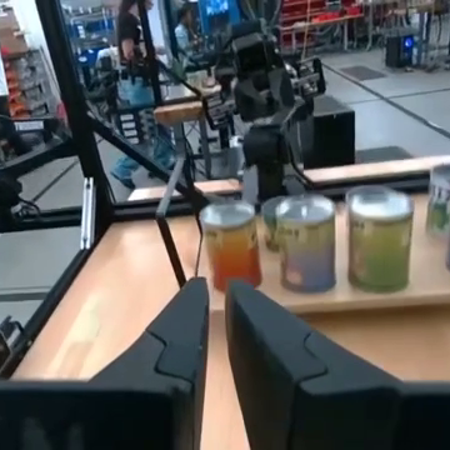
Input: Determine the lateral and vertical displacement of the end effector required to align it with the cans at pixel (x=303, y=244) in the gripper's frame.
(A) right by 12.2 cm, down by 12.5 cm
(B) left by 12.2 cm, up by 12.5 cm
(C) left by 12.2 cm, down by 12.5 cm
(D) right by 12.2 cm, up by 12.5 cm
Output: (A)
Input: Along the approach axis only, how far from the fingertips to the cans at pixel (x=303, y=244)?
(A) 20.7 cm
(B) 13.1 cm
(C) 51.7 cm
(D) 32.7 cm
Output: (D)
